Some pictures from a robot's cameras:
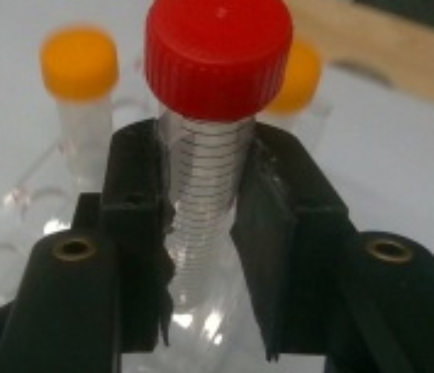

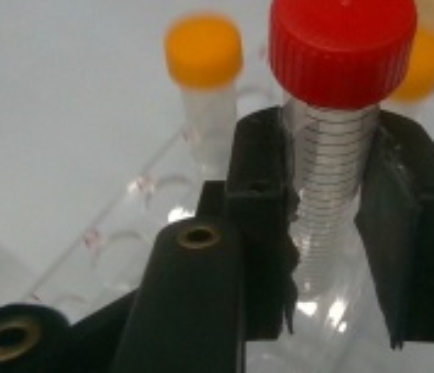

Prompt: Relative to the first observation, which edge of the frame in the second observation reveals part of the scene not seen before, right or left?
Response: left

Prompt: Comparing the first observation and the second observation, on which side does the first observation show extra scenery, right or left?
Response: right

